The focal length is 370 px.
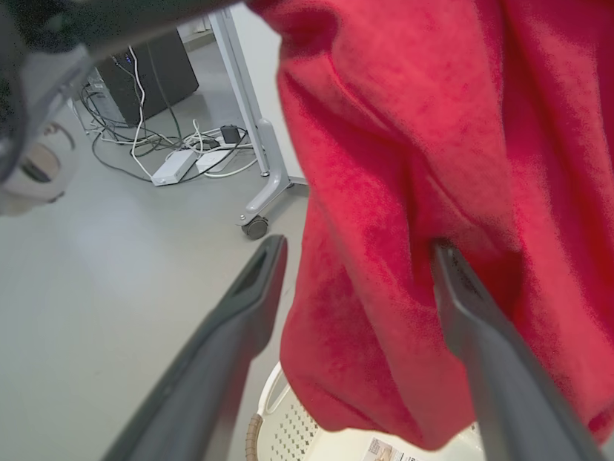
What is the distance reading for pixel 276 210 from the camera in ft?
3.427

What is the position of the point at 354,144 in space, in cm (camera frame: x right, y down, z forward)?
(1.1, -2.1, 8.6)

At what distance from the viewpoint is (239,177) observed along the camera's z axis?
4.067 feet

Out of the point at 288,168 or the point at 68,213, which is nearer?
the point at 288,168

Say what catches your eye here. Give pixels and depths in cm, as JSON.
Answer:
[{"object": "white laundry basket", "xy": [285, 439], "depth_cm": 46.7}]

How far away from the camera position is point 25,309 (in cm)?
95.5

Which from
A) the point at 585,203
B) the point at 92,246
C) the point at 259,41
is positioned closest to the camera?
the point at 585,203

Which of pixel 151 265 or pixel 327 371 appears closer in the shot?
pixel 327 371

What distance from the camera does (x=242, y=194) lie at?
1.150 m

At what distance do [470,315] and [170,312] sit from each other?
838mm

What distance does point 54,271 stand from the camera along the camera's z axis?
3.454 ft

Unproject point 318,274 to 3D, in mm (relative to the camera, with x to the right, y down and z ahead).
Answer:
(4, 15, 121)

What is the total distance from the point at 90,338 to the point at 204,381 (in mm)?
903

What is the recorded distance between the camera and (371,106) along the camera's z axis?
0.078 meters

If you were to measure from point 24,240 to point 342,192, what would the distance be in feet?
4.716

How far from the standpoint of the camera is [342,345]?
0.419 ft

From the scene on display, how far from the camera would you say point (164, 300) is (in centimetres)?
86.4

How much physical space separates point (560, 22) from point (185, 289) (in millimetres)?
884
